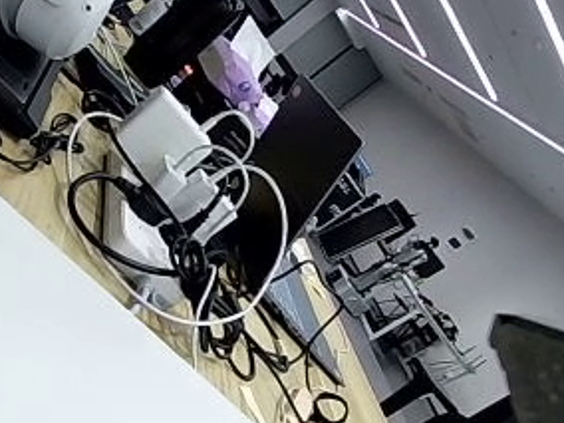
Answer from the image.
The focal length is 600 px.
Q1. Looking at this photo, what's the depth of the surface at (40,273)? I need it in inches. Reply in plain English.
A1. The surface at (40,273) appears at a camera distance of 14.1 in.

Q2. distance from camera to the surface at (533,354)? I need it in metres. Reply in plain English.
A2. Along the camera's viewing axis, the surface at (533,354) is 0.079 m out.

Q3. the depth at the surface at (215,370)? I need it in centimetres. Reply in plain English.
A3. The camera sees the surface at (215,370) at a depth of 53.1 cm.

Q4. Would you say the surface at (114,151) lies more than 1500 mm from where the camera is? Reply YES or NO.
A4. NO.

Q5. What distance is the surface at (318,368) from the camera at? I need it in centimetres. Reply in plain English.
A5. Looking through the camera, the surface at (318,368) is about 88.3 cm away.

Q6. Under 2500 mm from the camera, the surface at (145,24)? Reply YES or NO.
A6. YES.

